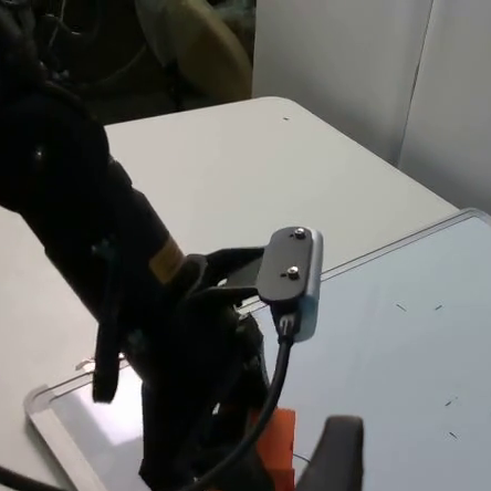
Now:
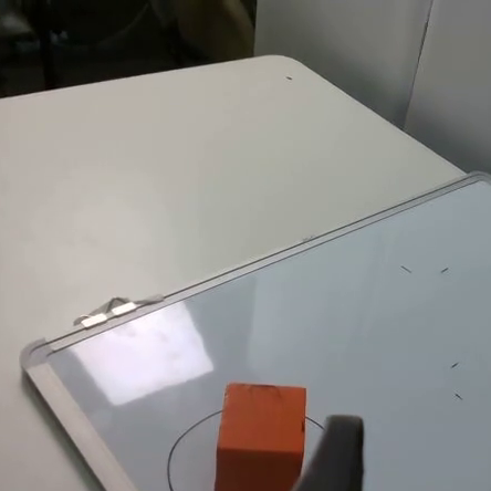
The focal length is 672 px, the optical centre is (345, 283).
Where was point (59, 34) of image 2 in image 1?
[60, 73]
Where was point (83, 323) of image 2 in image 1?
[85, 368]
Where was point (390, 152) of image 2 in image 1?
[385, 190]
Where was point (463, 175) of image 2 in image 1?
[457, 211]
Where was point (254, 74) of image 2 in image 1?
[252, 116]
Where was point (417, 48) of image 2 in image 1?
[409, 89]
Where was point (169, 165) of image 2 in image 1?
[169, 207]
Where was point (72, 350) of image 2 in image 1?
[74, 394]
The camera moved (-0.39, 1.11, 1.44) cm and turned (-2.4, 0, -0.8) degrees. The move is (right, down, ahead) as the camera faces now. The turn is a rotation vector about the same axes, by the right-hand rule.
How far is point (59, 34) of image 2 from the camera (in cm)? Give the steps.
In image 1: (60, 73)
Lens distortion: small
Corrected for the turn = (60, 73) rotated by (2.4, 0, 0.8) degrees = (59, 38)
Parallax in y = 38 − 34 = 4 px, too small to triangulate
Depth by eye ≈ 255.7 cm
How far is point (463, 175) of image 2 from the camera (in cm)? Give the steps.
In image 1: (457, 211)
Lens distortion: small
Corrected for the turn = (457, 211) rotated by (2.4, 0, 0.8) degrees = (459, 184)
Parallax in y = 184 − 175 = 9 px, too small to triangulate
Depth by eye ≈ 87.5 cm
